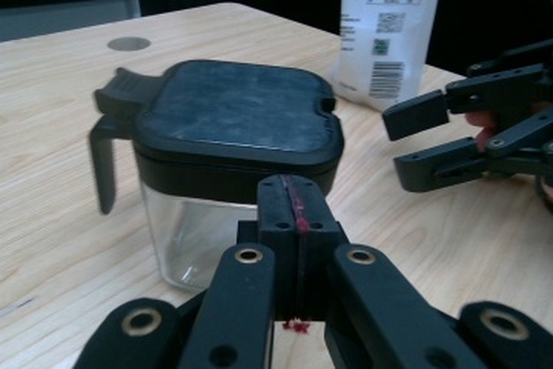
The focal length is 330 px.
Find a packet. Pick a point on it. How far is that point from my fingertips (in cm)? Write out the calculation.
Where the fingertips would meet: at (280, 207), depth ≈ 11.4 cm
Packet: at (386, 26), depth ≈ 26.7 cm
Forward = object depth - fingertip depth = 26.7 - 11.4 = 15.3 cm
Right of the fingertips ≈ 9.9 cm
Down from the fingertips ≈ -13.5 cm
Total distance = √(forward² + right² + down²) = √(15.3² + 9.9² + (-13.5)²) = 22.7 cm
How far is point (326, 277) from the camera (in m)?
0.078
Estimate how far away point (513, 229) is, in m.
0.207
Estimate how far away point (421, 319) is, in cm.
5.4
